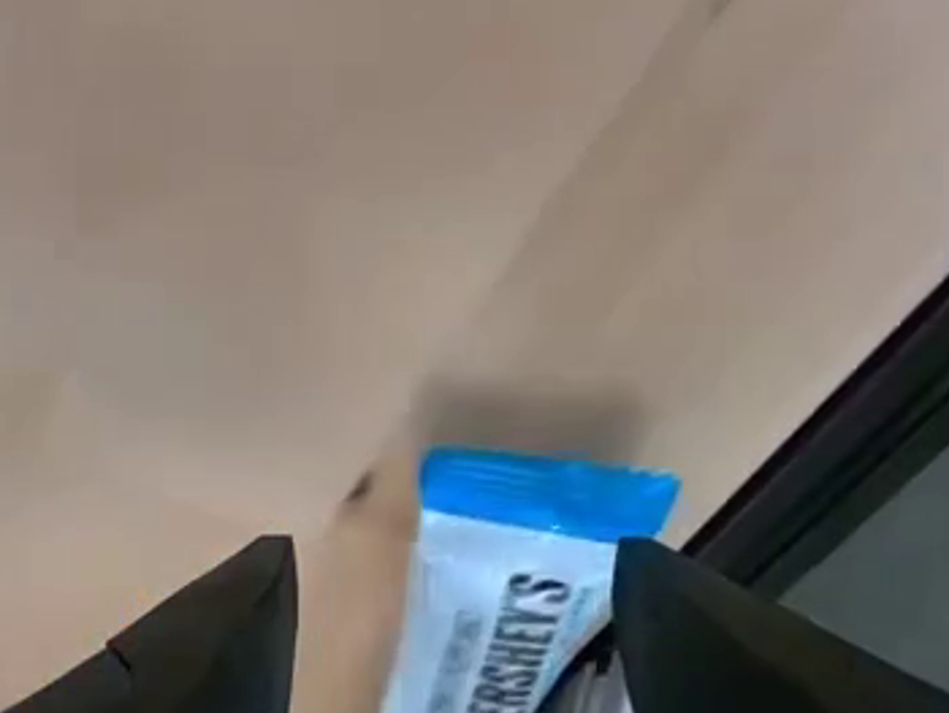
the packet horizontal side vs hand = Right
fingers to the packet forward along the gripper's pointing direction = 1.8 cm
